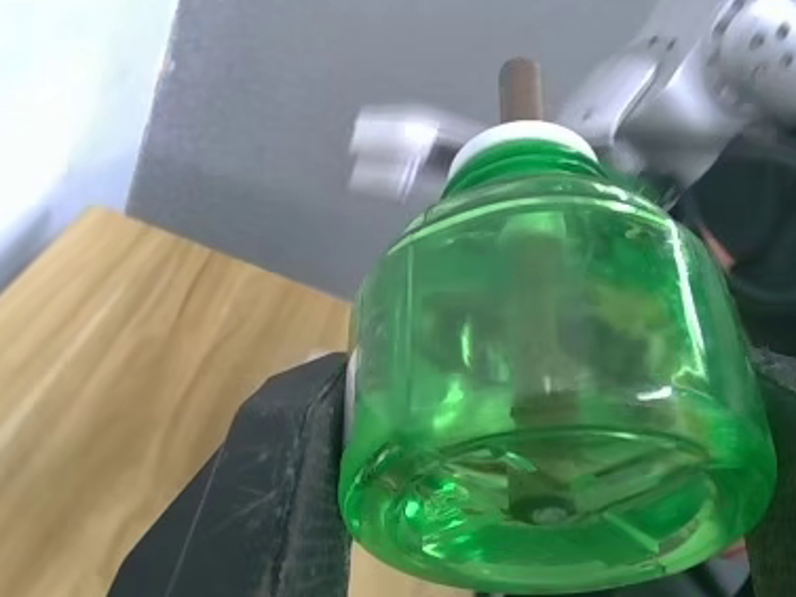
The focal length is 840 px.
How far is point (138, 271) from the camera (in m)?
0.536
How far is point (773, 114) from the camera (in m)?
0.311
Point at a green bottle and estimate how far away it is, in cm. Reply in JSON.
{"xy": [560, 431], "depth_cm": 6.9}
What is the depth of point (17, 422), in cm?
39.4
